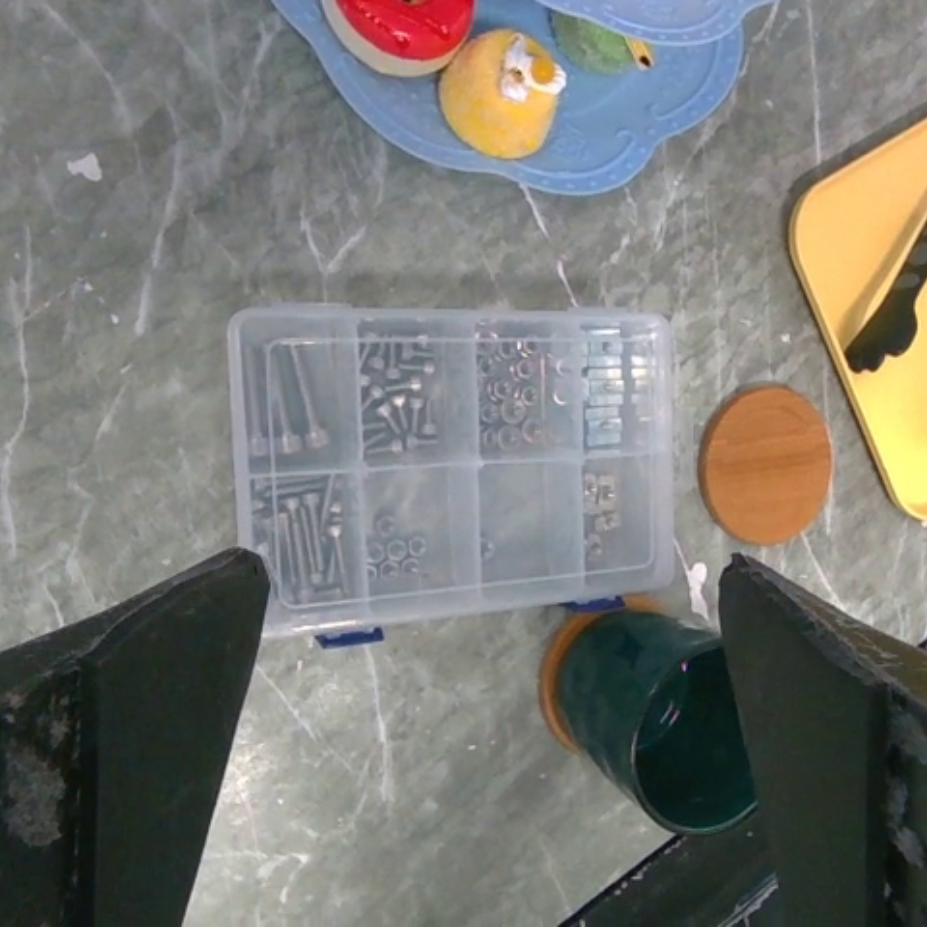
Query: How far would the fingers have to move in a straight line to touch the coaster at [549, 698], in centimetres?
Result: 29.9 centimetres
